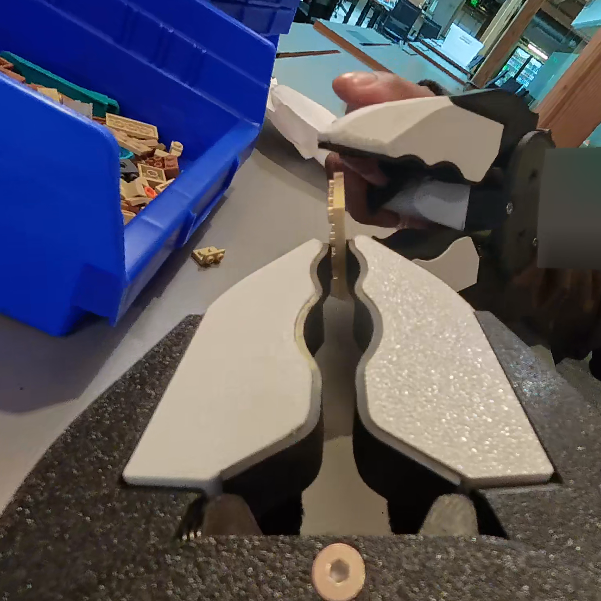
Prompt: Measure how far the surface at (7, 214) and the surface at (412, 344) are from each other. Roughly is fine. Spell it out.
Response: thirteen centimetres

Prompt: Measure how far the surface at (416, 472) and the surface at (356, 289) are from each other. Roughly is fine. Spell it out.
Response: five centimetres

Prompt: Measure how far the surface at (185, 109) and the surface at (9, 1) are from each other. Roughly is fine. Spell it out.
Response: twelve centimetres

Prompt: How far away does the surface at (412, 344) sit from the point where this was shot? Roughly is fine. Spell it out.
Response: nine centimetres

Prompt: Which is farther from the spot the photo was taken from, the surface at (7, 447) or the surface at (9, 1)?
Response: the surface at (9, 1)

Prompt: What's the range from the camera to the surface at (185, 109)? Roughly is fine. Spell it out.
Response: thirty-one centimetres

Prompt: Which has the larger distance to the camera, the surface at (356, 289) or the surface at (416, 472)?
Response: the surface at (356, 289)

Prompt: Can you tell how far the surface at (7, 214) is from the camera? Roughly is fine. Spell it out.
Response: fifteen centimetres

